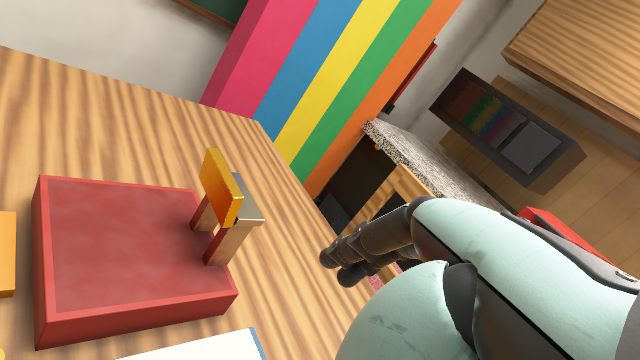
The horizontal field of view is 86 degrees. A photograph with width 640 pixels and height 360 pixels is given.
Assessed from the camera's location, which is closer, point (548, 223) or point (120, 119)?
point (120, 119)

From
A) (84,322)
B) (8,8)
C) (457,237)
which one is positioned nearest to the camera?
(457,237)

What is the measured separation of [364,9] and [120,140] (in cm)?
107.1

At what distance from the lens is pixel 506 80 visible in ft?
7.825

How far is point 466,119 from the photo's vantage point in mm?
1910

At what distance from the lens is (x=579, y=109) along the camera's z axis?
2.182 meters

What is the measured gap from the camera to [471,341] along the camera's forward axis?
0.226 ft

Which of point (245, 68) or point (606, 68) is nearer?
point (245, 68)

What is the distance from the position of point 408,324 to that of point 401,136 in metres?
2.098

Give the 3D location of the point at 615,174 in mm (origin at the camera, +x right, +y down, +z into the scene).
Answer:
(1665, -31, 1935)

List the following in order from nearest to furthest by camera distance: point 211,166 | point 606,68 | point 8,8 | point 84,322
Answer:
point 84,322 < point 211,166 < point 8,8 < point 606,68

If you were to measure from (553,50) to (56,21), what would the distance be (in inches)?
94.37

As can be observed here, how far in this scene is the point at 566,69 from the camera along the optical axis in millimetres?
1876

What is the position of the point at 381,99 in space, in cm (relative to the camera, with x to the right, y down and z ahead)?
(33.1, -43.3, 184.7)

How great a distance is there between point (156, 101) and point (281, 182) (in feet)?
1.485

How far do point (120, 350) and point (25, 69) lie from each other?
0.738 m

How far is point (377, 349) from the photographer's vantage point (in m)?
0.074

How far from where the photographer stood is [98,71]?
1.490 metres

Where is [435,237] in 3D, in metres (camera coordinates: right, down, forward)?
(0.031, 0.015, 0.091)

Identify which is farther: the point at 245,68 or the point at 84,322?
the point at 245,68

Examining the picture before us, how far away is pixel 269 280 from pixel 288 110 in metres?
0.991

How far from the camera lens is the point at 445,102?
200.5cm

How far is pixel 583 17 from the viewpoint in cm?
185.0
